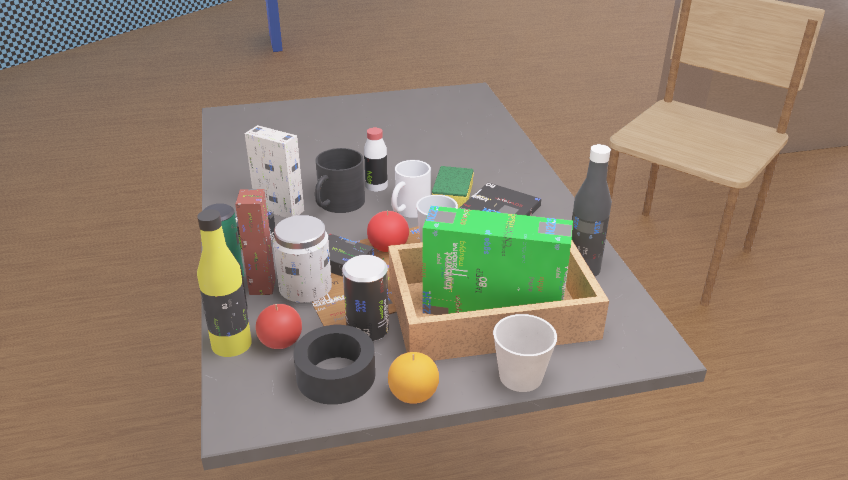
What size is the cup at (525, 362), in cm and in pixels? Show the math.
Actual size ≈ 10.9 cm
Endpoints: (525, 314), (525, 391)
Size in pixels = 391 - 314 = 77 px
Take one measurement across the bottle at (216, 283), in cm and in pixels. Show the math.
Actual size ≈ 5.9 cm
Endpoints: (199, 286), (241, 279)
Size in pixels = √((241 - 199)² + (286 - 279)²) = 43 px
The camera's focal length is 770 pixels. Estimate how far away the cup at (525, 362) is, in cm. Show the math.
Depth = focal length · actual size / size in pixels = 770 · 10.9 / 77 = 109.0 cm
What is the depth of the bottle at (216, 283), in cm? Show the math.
Depth = focal length · actual size / size in pixels = 770 · 5.9 / 43 = 105.7 cm
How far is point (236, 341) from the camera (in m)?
1.142
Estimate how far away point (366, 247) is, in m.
1.339
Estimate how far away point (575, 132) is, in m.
3.482
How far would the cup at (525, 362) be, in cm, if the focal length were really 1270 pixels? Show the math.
Depth = focal length · actual size / size in pixels = 1270 · 10.9 / 77 = 179.8 cm
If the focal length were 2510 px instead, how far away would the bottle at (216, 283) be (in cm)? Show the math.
Depth = focal length · actual size / size in pixels = 2510 · 5.9 / 43 = 344.4 cm
